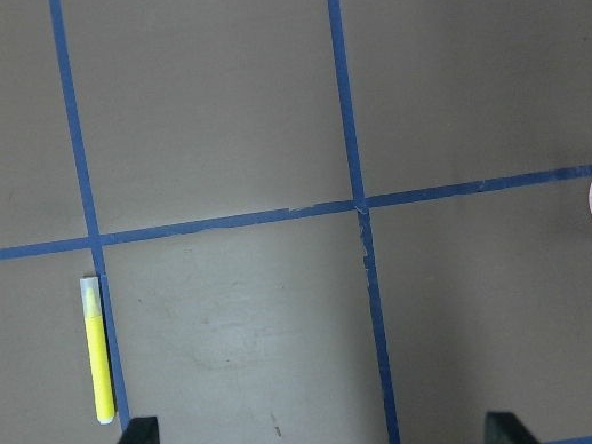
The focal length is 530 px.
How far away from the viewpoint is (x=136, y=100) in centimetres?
46.5

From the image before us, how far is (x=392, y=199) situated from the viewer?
1.525 feet

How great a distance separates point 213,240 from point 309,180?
101mm

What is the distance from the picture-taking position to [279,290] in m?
0.472

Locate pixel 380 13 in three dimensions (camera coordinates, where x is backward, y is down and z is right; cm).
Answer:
(-45.5, -17.7, 7.1)

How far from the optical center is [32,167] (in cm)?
47.0

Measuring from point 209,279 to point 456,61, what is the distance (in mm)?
286

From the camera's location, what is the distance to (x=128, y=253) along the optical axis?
473mm

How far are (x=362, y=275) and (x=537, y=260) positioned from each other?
0.151 metres

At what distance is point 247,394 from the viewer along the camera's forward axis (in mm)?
479

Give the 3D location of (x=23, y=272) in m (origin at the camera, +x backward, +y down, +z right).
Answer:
(-0.476, 0.047, -0.250)

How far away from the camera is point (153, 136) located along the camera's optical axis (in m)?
0.466

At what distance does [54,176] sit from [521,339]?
440 mm

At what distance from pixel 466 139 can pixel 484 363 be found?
19.8 cm

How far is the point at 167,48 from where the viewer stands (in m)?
0.461

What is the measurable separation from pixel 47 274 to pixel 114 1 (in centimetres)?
25.0

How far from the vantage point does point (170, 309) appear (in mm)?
475

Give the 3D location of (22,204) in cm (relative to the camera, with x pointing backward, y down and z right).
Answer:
(-47.2, -1.6, -24.8)
